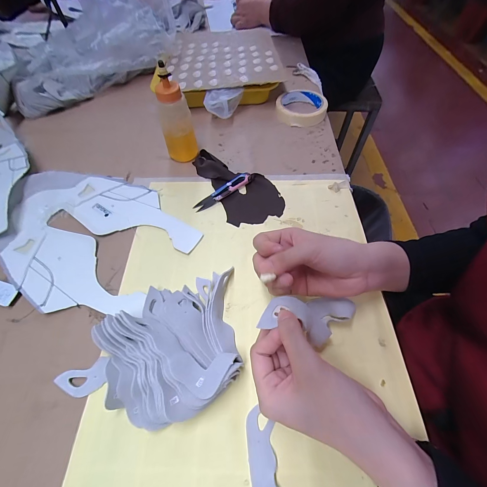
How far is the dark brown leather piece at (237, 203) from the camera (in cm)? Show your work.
Edges: (192, 164), (285, 205)
Real size: about 15.7 cm
Size in the image = sqrt((285 - 192)^2 + (205 - 164)^2) = 102 px
Focal length: about 250 px
Distance = focal length * real size / size in the image = 250 * 15.7 / 102 = 38.5 cm
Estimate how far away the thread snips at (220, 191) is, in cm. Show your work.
Edges: (196, 212), (250, 174)
Real size: about 9.9 cm
Size in the image = sqrt((250 - 196)^2 + (212 - 174)^2) = 66 px
Distance = focal length * real size / size in the image = 250 * 9.9 / 66 = 37.5 cm
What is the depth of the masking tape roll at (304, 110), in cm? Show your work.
Edges: (275, 108), (327, 108)
Real size: about 10.2 cm
Size in the image = 327 - 275 = 52 px
Distance = focal length * real size / size in the image = 250 * 10.2 / 52 = 49.0 cm
